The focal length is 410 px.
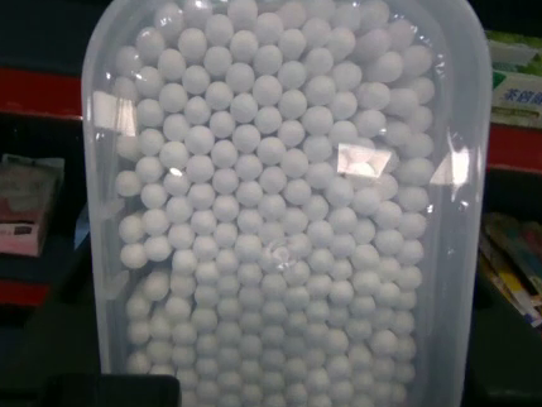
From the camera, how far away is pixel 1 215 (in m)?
0.673

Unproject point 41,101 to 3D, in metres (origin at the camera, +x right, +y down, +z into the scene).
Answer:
(-0.208, -0.092, 0.353)

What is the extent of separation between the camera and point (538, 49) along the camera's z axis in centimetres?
42.5

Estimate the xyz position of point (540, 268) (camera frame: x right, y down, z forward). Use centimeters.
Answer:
(49.9, 12.1, 82.8)

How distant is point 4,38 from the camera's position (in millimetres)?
362

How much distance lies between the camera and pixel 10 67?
1.127ft

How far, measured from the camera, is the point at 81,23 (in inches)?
15.94

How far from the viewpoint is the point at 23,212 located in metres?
0.689

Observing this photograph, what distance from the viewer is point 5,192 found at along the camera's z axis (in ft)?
2.300

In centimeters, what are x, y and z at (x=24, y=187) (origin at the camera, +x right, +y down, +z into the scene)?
(-45.5, -2.9, 72.0)

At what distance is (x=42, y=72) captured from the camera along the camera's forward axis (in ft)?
1.140

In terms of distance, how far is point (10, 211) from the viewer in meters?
0.684
